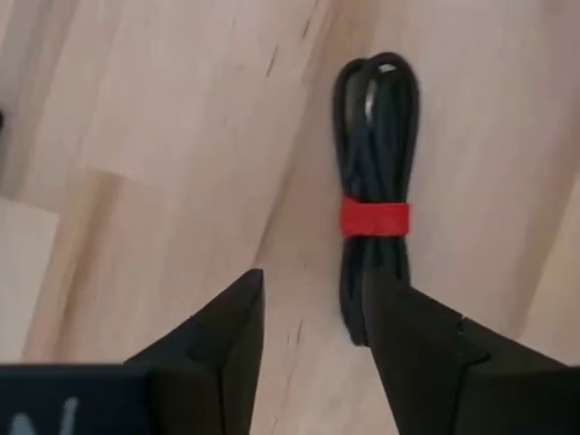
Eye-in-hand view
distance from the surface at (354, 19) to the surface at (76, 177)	14.9 cm
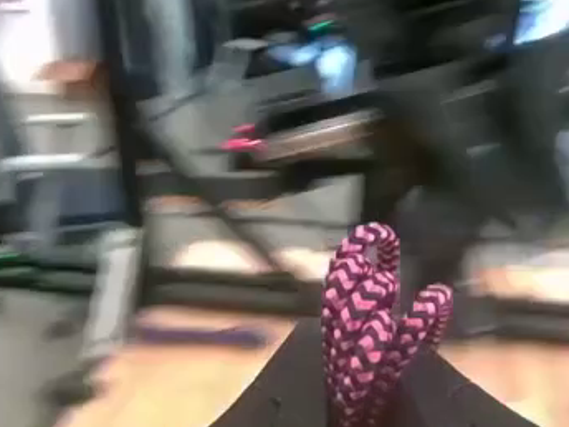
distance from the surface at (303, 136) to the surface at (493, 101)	7.4 cm
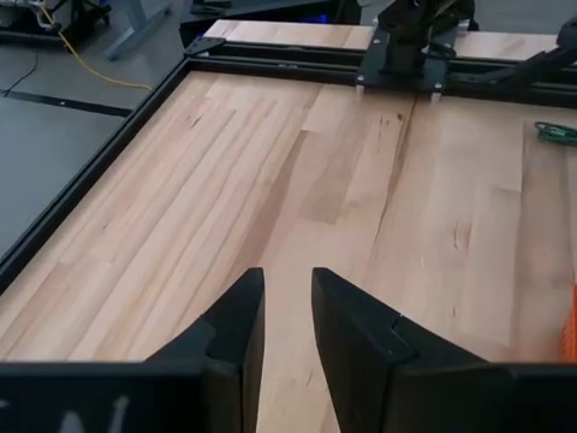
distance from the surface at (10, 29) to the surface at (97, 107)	134.8 cm
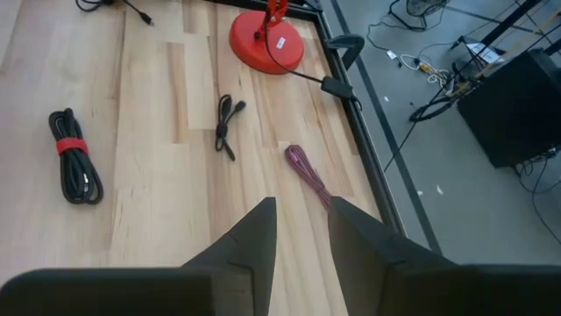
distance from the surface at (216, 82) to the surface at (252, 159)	15.4 cm
